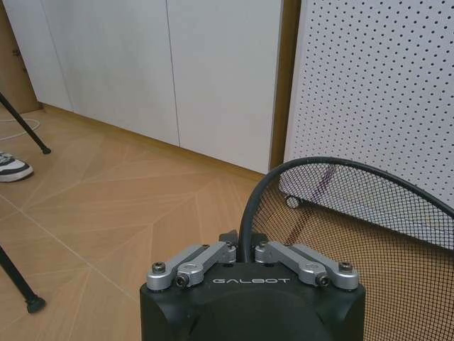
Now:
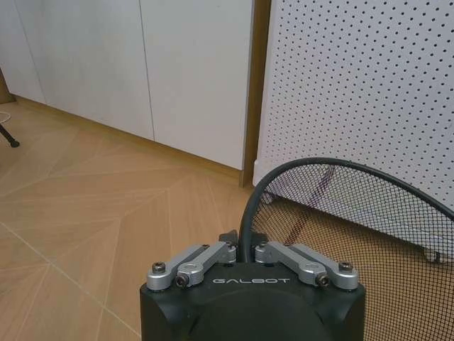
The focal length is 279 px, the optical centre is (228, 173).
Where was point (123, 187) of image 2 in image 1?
[152, 192]
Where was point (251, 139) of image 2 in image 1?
[277, 145]
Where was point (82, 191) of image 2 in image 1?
[114, 196]
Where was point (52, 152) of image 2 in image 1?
[82, 158]
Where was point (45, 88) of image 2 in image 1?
[73, 96]
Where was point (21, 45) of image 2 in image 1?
[51, 57]
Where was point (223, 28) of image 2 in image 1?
[251, 38]
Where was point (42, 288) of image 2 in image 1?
[86, 290]
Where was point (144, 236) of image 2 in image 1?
[177, 241]
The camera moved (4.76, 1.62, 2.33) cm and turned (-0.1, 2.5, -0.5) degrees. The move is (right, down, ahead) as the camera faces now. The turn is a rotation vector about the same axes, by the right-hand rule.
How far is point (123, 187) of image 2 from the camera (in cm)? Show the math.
In image 1: (152, 192)
Lens distortion: small
Corrected for the turn = (152, 192) rotated by (0.1, -2.5, 0.5) degrees = (139, 191)
Disparity in x = 139 - 123 = 16 px
Pixels from centre = 139 - 228 = -89 px
Depth = (focal length · move right - pixels from centre · move ahead) / disparity = (279 · 4.76 - (-89) · 2.33) / 16 = (1328.04 - (-207.37)) / 16 = 1535.41 / 16 = 96.0 cm
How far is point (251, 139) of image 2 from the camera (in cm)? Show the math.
In image 1: (277, 145)
Lens distortion: small
Corrected for the turn = (277, 145) rotated by (0.1, -2.5, 0.5) degrees = (265, 145)
Disparity in x = 265 - 251 = 14 px
Pixels from centre = 265 - 228 = 37 px
Depth = (focal length · move right - pixels from centre · move ahead) / disparity = (279 · 4.76 - 37 · 2.33) / 14 = (1328.04 - 86.21) / 14 = 1241.83 / 14 = 88.7 cm
